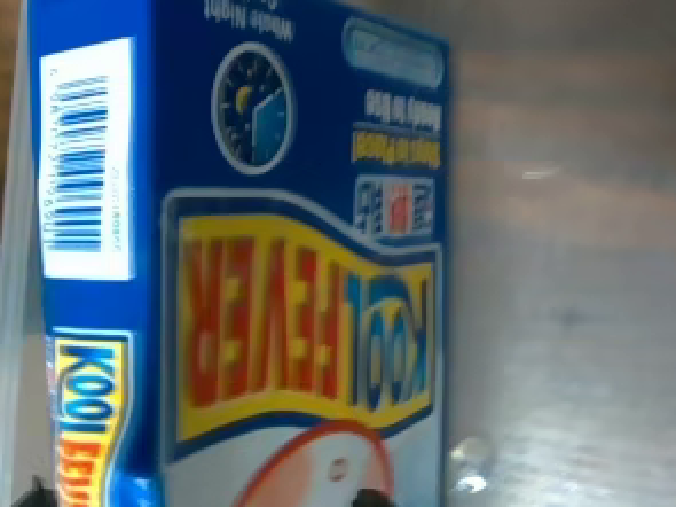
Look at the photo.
(1) Looking at this photo, what's the depth of the spot at (569, 478)?
Solution: Roughly 188 millimeters.
(2) What's the range from the camera to the spot at (342, 145)?
Solution: The spot at (342, 145) sits about 142 millimeters away.
(3) Is it the spot at (262, 134) or the spot at (409, 17) that's closer to the camera?
Solution: The nearer one is the spot at (262, 134).
(4) How far from the camera would you say the spot at (97, 308) is?
Solution: The spot at (97, 308) sits about 103 millimeters away.
(5) Is the blue box at (257, 303) more than 200 millimeters from where the picture was taken?
Solution: no
(6) Is it the case that the spot at (512, 492) is closer to the camera than the spot at (244, 489)?
Solution: no
